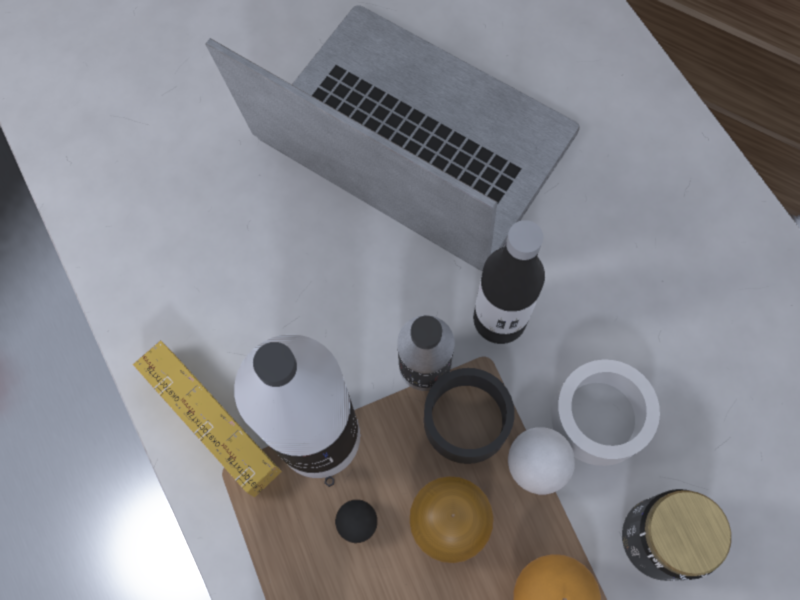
Q1. Work out how far the ball at column 356, row 521 is from the camera's viewpoint. In millimeters, please.
A1. 839

Q2. please estimate depth for the jar at column 676, row 536
In millimeters, please.
A2. 777

Q3. Say the depth of the bottle at column 510, row 285. In millimeters, please.
A3. 790

Q4. I need the depth offset of point column 366, row 108 relative to point column 285, row 427, please. In millimeters, please.
A4. 360

